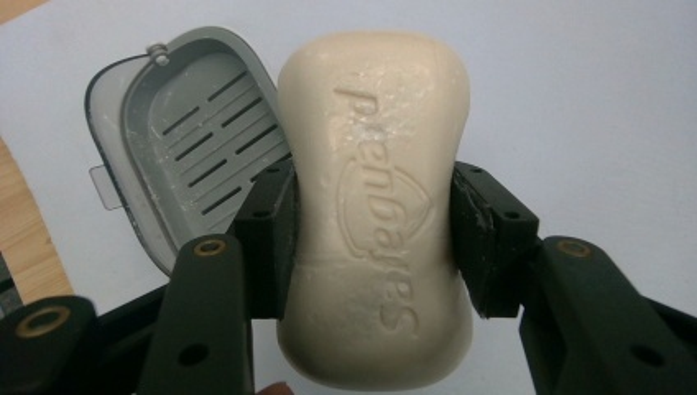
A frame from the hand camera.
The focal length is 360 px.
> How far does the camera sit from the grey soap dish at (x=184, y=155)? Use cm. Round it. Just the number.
18
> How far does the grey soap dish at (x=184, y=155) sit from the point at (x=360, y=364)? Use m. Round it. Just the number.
0.15
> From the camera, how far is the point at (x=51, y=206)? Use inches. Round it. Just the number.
8
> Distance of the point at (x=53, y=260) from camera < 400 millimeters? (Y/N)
Y
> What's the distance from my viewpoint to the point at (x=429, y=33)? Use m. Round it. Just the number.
0.23
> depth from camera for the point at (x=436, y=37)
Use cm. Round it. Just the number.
23
